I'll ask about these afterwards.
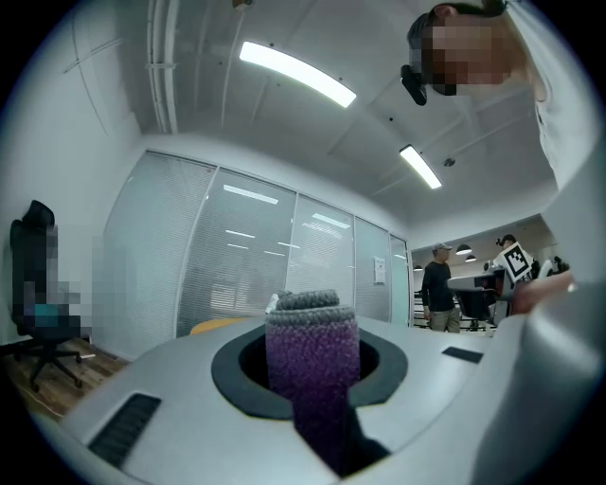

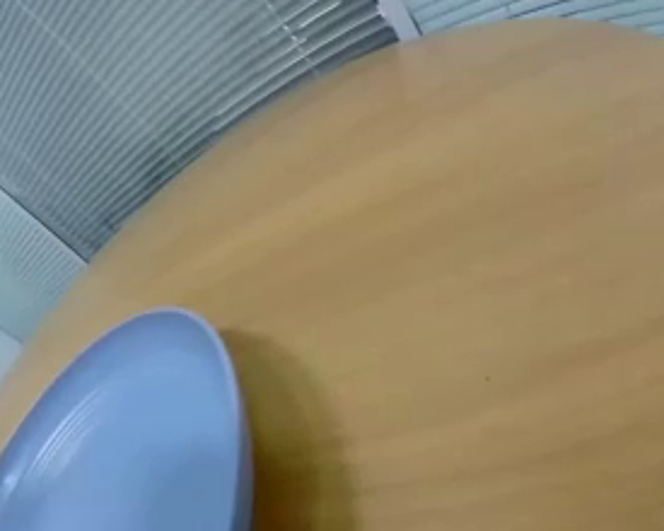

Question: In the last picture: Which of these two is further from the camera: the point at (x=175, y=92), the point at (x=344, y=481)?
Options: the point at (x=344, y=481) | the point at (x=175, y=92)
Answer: the point at (x=175, y=92)

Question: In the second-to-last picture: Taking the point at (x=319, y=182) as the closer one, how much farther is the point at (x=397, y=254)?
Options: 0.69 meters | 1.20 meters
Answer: 0.69 meters

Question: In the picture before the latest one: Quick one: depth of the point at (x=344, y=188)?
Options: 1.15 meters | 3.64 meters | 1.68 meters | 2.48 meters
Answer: 2.48 meters

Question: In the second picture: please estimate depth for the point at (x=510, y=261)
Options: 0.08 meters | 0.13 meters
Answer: 0.13 meters

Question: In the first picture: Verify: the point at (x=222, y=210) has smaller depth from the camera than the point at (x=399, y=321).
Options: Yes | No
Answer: Yes

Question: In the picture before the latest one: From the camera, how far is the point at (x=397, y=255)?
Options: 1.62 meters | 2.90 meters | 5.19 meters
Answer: 2.90 meters

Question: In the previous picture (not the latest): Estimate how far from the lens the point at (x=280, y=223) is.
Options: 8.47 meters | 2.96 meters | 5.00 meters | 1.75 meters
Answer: 1.75 meters

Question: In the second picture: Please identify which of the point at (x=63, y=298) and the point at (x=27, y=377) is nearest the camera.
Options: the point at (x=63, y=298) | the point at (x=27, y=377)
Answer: the point at (x=27, y=377)

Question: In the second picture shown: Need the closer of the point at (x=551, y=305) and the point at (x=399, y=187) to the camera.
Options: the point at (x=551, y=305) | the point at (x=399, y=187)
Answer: the point at (x=551, y=305)

